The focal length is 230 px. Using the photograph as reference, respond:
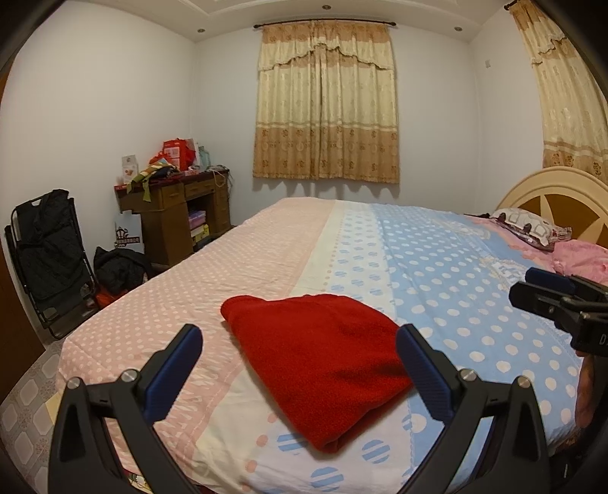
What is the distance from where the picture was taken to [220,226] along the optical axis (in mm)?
2177

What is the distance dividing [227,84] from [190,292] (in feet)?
8.104

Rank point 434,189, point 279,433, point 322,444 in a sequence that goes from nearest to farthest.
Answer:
point 322,444 < point 279,433 < point 434,189

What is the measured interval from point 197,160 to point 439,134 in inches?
91.11

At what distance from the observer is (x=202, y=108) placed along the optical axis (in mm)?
2020

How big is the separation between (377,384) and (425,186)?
2.123 meters

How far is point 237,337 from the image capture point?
0.932ft

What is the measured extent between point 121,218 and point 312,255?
5.409ft

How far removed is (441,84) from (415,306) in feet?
7.516

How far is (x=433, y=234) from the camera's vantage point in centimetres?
81.3

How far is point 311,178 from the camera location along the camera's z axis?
6.741 feet

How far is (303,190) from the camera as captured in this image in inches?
84.78

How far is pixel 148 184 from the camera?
49.97 inches

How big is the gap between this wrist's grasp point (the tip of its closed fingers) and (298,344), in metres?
0.121

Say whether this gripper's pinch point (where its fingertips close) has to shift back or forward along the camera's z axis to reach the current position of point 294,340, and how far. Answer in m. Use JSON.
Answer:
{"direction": "forward", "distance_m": 0.114}

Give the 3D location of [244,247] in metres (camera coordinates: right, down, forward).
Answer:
(-0.148, -0.035, 0.644)

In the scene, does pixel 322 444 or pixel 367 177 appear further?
pixel 367 177

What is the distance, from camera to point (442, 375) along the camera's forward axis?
65 millimetres

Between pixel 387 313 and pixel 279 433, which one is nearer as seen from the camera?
pixel 279 433

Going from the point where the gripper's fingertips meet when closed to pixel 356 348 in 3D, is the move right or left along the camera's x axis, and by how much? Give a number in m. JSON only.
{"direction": "right", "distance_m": 0.060}

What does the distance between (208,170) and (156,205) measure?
723 millimetres

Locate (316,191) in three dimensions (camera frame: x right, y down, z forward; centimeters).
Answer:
(17.3, -63.9, 212.7)

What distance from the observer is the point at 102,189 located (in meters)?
1.293

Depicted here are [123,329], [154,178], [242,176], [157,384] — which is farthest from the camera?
[242,176]

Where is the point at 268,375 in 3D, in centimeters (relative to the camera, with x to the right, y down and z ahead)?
(-3.1, 11.8, 21.9)

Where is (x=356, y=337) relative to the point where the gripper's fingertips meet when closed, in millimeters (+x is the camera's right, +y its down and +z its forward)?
(64, 50, 110)

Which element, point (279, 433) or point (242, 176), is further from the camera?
point (242, 176)
